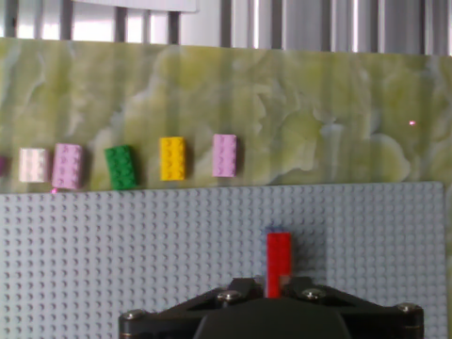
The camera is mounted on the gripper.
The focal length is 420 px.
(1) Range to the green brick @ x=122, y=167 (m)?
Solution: ~0.309 meters
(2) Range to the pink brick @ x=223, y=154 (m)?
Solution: ~0.317 meters
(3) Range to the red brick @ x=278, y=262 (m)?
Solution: ~0.287 meters
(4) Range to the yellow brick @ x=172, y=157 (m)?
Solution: ~0.313 meters
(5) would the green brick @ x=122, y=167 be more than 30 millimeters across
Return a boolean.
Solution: false
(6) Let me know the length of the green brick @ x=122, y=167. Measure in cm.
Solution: ~3.2 centimeters
